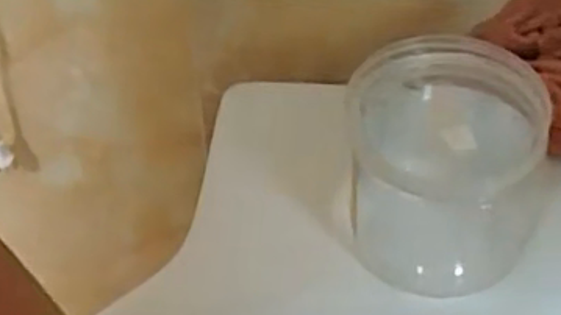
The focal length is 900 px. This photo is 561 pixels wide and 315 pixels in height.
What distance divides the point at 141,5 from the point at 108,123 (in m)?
0.17

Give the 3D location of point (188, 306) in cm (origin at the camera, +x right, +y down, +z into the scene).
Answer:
(-5.2, 8.5, 51.0)

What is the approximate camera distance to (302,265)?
51.6 centimetres

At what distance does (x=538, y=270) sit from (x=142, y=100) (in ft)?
1.55

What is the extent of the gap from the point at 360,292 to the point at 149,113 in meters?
0.43

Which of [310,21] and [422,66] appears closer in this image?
[422,66]

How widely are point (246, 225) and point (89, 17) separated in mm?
348

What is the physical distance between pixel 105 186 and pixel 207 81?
0.34 m

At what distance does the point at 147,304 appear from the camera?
50.9 cm

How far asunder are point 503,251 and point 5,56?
1.800 feet

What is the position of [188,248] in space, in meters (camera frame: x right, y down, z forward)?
(-0.055, 0.054, 0.532)

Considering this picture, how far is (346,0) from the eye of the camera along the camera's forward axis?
0.61 metres

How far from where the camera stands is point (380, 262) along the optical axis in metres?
0.52

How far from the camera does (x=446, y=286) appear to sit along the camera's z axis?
51.7 centimetres

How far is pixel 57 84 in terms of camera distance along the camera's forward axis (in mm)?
877

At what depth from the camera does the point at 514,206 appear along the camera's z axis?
529 mm

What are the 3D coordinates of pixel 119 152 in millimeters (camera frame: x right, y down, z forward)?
(-166, -6, 930)

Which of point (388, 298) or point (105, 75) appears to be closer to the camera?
point (388, 298)

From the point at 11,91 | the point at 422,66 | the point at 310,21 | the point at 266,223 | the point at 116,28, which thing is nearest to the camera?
the point at 422,66

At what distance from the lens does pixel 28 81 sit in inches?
34.77

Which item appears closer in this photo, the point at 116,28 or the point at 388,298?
the point at 388,298

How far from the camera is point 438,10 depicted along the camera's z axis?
61.0 centimetres

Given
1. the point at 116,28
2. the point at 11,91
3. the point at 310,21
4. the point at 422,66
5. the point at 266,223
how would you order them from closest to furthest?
the point at 422,66 < the point at 266,223 < the point at 310,21 < the point at 116,28 < the point at 11,91
